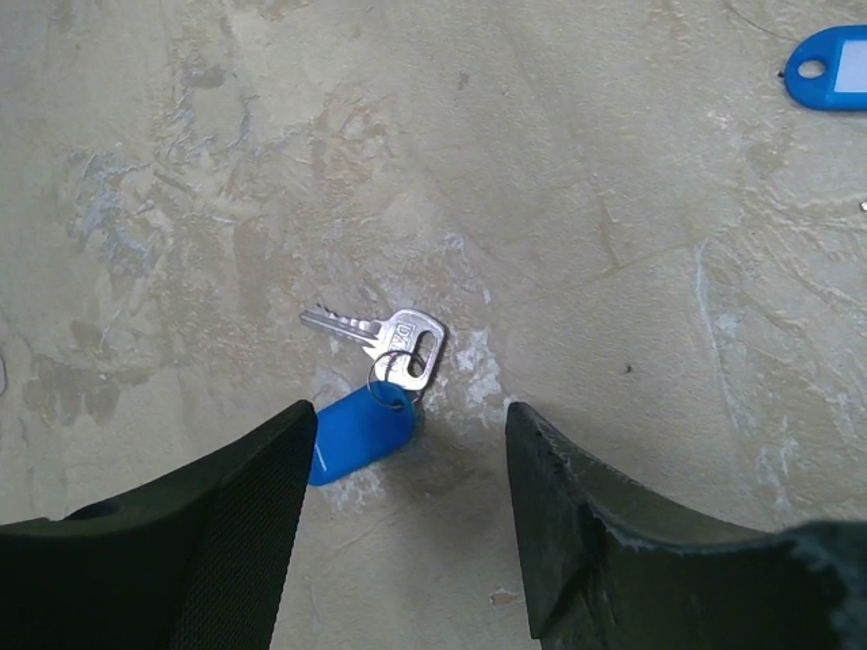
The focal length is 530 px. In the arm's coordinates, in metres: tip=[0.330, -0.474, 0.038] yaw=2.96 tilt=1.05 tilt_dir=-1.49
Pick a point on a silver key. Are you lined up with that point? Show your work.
Silver key: pixel (396, 335)
Where the gripper would land if lowered vertically: (433, 418)
Offset right in the picture ≈ -0.012 m
Offset up in the picture ≈ 0.026 m
Picture right, in the arm's axes = (cos(yaw), sin(yaw)) = (cos(2.96), sin(2.96)) = (-0.984, 0.181)
Picture up, in the arm's axes = (-sin(yaw), cos(yaw)) = (-0.181, -0.984)
Move = offset right * picture right + offset up * picture up = -0.012 * (-0.984, 0.181) + 0.026 * (-0.181, -0.984) = (0.007, -0.028) m
New position = tip + move = (0.330, -0.474) + (0.007, -0.028) = (0.337, -0.502) m
Distance to move = sqrt(0.007^2 + (-0.028)^2) = 0.029 m
Lined up (within 0.02 m)? 0.029 >= 0.02, so no
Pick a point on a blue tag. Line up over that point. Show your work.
Blue tag: pixel (827, 68)
Where the gripper would land if lowered vertically: (433, 418)
Offset right in the picture ≈ 0.111 m
Offset up in the picture ≈ 0.089 m
Picture right, in the arm's axes = (cos(yaw), sin(yaw)) = (cos(2.96), sin(2.96)) = (-0.984, 0.181)
Picture up, in the arm's axes = (-sin(yaw), cos(yaw)) = (-0.181, -0.984)
Move = offset right * picture right + offset up * picture up = 0.111 * (-0.984, 0.181) + 0.089 * (-0.181, -0.984) = (-0.125, -0.067) m
New position = tip + move = (0.330, -0.474) + (-0.125, -0.067) = (0.205, -0.541) m
Distance to move = sqrt((-0.125)^2 + (-0.067)^2) = 0.142 m
Lined up before moving (within 0.02 m)? 0.142 >= 0.02, so no
